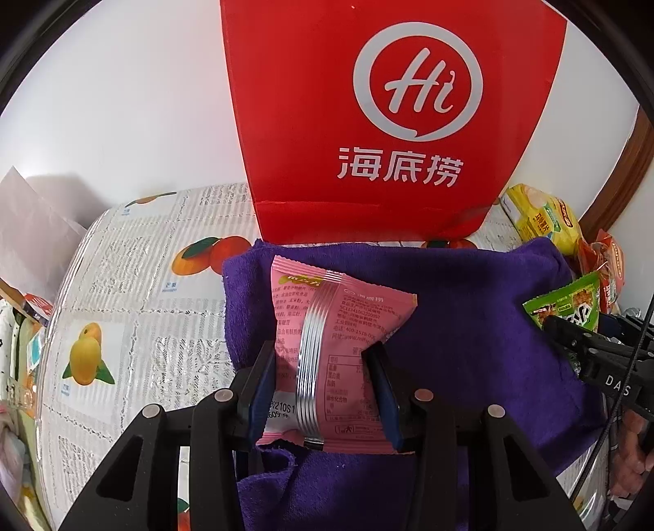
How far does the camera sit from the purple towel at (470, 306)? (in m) 0.192 metres.
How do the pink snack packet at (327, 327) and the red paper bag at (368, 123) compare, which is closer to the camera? The pink snack packet.
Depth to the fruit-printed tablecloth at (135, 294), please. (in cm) 19.3 centimetres.
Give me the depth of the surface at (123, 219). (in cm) 25.0 centimetres.
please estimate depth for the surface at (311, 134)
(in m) 0.138 metres.
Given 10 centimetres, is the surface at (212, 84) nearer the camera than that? No.
